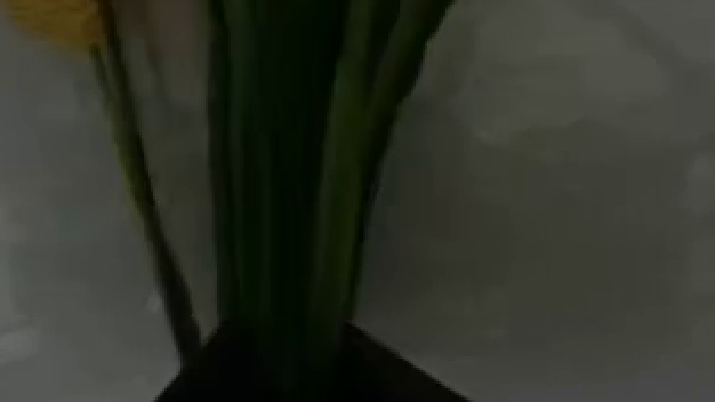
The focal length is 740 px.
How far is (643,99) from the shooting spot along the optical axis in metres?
0.121

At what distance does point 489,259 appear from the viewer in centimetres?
12.4

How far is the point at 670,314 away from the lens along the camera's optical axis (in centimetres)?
12.9

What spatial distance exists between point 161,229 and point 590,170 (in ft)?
0.224

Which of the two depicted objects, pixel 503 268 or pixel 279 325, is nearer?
pixel 279 325

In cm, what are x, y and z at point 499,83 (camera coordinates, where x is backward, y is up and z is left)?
(-11.9, 1.8, -2.1)

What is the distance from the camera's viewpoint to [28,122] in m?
0.114

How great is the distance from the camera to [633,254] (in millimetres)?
126

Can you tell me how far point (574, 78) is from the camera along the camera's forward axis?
0.119 m

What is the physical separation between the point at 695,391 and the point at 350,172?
7.2 cm

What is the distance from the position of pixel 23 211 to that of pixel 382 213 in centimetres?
6.0

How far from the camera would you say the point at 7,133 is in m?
0.114

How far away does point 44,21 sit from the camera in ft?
0.342

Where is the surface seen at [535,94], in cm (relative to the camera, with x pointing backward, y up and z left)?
(-11.9, 1.6, -2.6)

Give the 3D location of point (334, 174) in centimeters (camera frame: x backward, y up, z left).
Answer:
(-10.3, 0.4, 0.3)

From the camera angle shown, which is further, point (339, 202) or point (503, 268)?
point (503, 268)

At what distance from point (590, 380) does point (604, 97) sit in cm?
4.7

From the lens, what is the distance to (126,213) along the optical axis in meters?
0.118

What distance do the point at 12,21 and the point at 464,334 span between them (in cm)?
8.9
